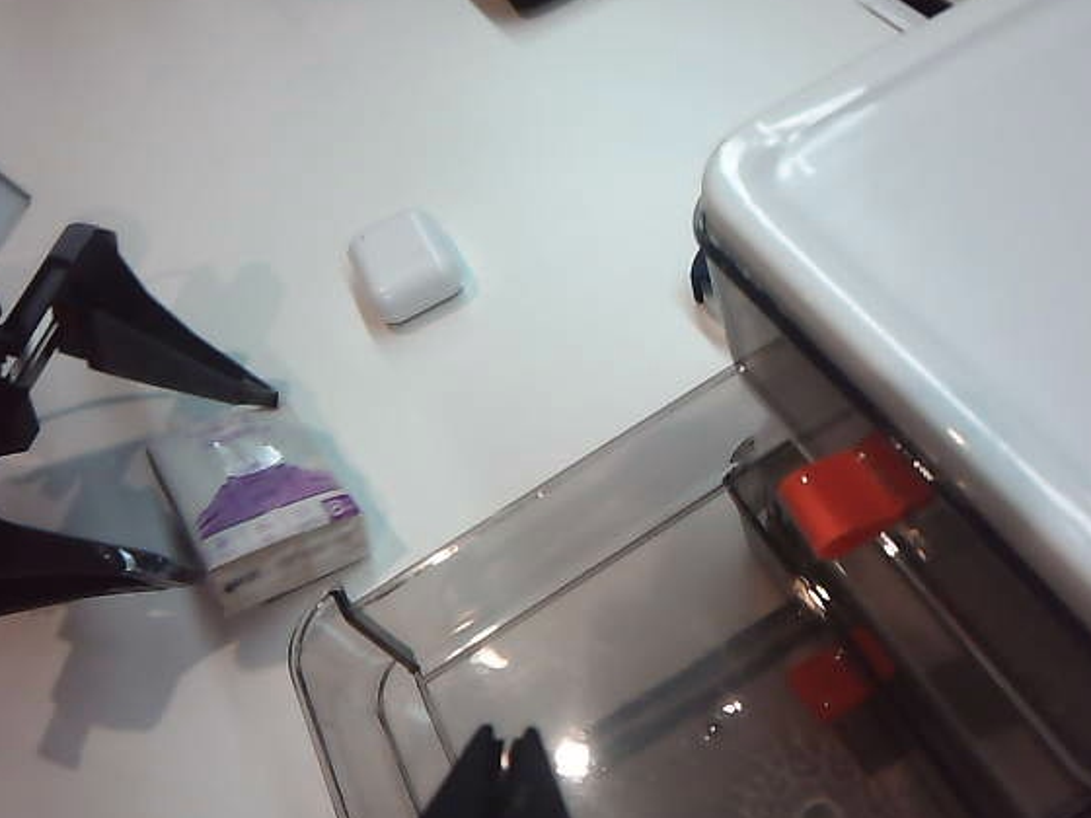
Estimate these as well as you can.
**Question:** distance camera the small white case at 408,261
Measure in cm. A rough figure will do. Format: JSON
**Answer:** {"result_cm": 39}

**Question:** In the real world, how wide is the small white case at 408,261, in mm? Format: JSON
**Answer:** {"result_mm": 42}

